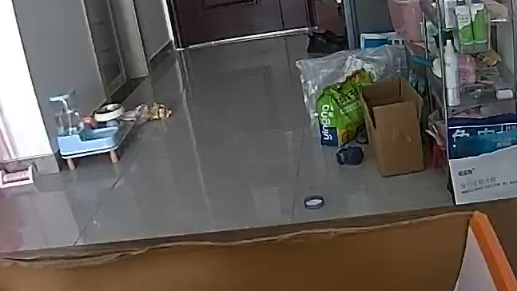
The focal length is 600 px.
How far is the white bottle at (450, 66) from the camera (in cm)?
191.5
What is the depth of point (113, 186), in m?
2.47
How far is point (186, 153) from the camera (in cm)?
268.1
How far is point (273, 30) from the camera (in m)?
4.56
